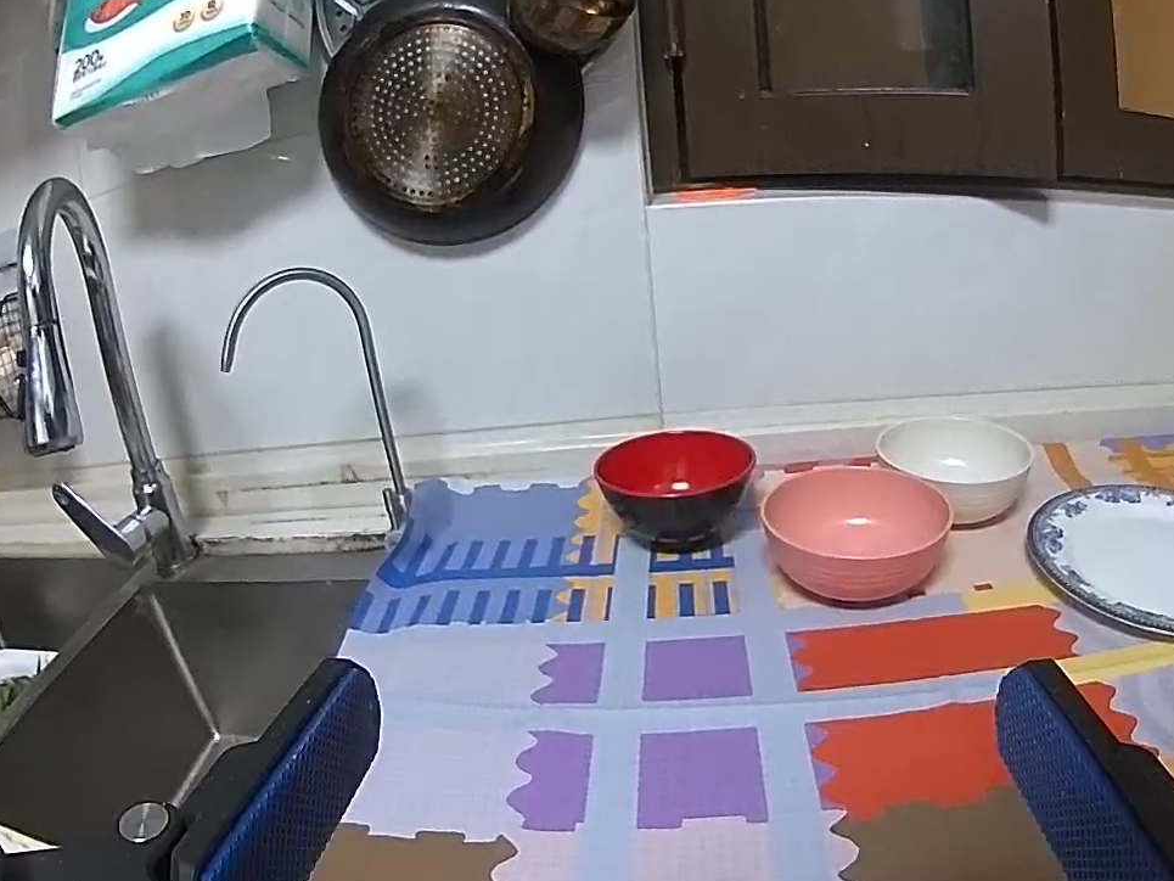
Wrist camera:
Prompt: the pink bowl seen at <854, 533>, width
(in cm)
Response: Something like 11.9 cm.

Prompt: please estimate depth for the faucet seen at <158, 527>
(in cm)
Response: 54.0 cm, roughly.

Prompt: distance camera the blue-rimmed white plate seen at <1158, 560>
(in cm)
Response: The depth is 45.9 cm.

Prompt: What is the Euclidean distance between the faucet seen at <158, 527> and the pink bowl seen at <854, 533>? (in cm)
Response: About 58.5 cm apart.

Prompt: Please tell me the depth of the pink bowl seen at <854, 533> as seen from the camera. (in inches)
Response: The depth is 19.9 in.

